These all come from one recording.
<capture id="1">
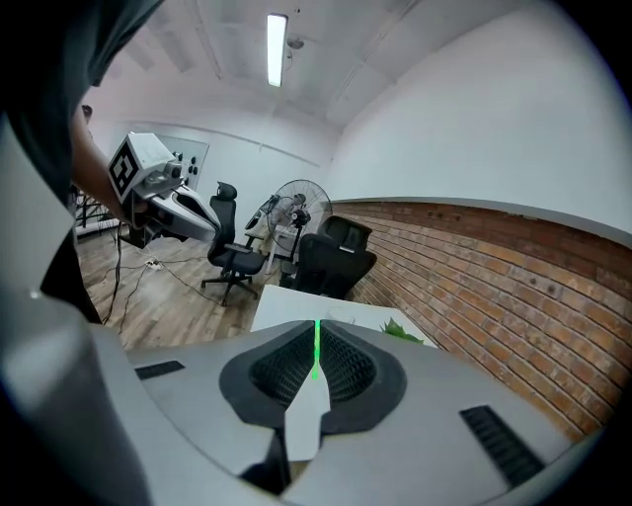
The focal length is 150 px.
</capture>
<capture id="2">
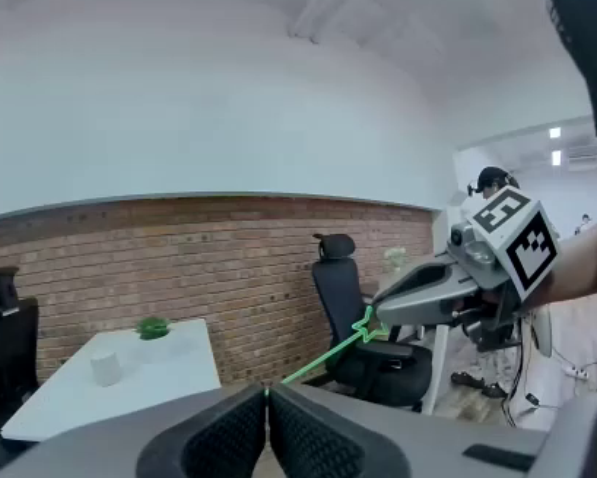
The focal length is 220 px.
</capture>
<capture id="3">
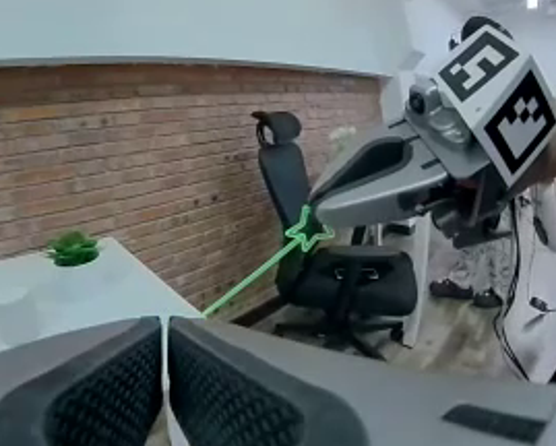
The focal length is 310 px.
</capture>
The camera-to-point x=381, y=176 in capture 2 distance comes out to 185 centimeters.
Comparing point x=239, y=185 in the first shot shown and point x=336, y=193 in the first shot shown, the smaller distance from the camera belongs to point x=336, y=193 in the first shot shown.
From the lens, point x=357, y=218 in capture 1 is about 165 centimeters away.
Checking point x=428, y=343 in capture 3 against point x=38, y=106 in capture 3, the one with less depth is point x=38, y=106 in capture 3.
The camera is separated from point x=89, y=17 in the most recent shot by 79 centimeters.
